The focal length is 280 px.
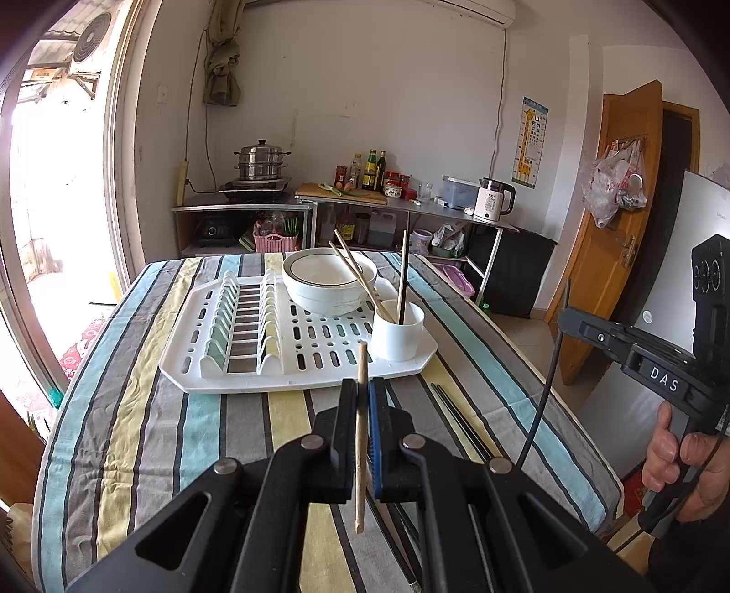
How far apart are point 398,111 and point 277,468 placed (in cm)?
181.6

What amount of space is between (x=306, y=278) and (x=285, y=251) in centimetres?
95.1

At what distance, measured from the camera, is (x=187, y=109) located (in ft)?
3.04

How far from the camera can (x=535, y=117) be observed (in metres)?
1.33

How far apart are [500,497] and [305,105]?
1.81m

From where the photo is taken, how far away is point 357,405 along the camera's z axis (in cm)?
11.6

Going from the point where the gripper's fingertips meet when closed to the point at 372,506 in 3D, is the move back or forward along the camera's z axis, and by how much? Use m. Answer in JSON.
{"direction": "forward", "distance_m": 0.084}

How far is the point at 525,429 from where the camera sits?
30.3cm

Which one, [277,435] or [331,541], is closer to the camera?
[331,541]

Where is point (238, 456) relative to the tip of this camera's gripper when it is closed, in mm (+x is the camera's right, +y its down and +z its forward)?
(-122, 109, 107)

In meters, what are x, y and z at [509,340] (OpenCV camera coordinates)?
(0.278, 0.051, 0.472)

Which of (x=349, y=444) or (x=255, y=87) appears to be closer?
(x=349, y=444)

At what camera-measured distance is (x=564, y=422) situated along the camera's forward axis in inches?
12.23

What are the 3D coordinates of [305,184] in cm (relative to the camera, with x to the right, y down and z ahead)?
(-29.9, -70.5, 140.3)

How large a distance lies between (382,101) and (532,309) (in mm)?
1881

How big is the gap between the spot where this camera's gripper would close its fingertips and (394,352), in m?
0.24

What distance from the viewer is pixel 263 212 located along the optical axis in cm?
134.4

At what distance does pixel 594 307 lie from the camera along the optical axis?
1.24m

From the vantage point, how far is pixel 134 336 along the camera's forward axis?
0.35 metres

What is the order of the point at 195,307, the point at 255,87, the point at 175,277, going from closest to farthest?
the point at 195,307 < the point at 175,277 < the point at 255,87

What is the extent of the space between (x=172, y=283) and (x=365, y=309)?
40.9 centimetres

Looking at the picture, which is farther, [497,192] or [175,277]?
[497,192]

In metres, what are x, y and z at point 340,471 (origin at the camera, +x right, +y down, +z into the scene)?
(-0.006, 0.045, 0.071)

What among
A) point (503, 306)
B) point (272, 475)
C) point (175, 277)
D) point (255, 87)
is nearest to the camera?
point (272, 475)

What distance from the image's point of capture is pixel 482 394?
1.165 ft

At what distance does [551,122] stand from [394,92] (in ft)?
3.92

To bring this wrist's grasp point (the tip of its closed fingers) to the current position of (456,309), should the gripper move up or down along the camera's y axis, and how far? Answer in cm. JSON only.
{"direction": "up", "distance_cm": 4.2}
